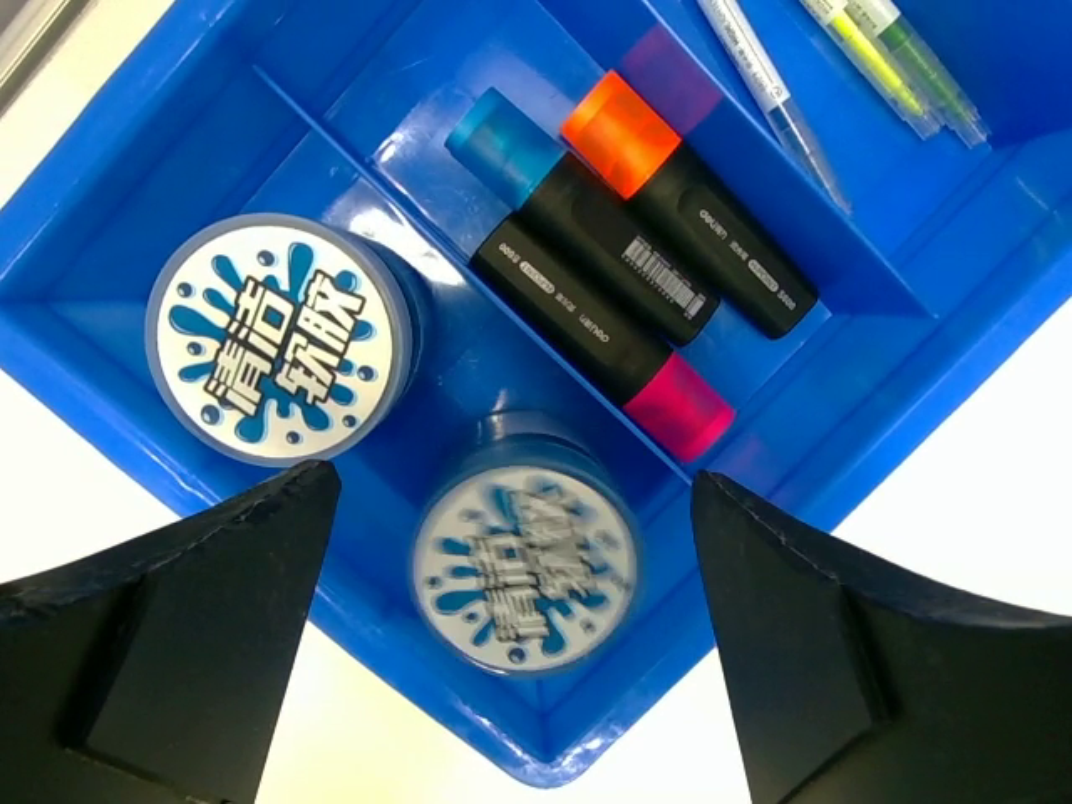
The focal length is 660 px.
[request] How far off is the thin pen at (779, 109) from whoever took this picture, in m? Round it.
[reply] Depth: 0.22 metres.
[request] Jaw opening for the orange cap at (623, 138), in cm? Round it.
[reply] Roughly 3 centimetres.
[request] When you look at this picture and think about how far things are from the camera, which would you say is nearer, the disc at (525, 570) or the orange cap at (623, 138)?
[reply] The nearer one is the disc.
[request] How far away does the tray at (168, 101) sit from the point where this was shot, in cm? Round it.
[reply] I'd estimate 15 centimetres.
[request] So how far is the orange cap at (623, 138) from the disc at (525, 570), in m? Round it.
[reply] Roughly 0.14 metres in a straight line.
